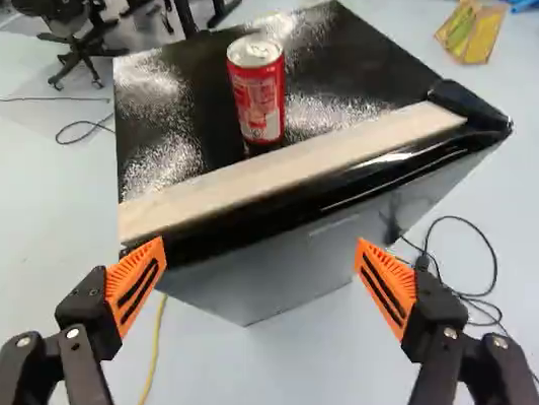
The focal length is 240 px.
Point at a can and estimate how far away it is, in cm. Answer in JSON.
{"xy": [254, 56], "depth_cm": 23.1}
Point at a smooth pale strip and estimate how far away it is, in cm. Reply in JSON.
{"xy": [196, 198], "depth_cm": 27.7}
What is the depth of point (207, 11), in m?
2.407
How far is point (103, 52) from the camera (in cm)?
194.4
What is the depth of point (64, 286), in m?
1.016
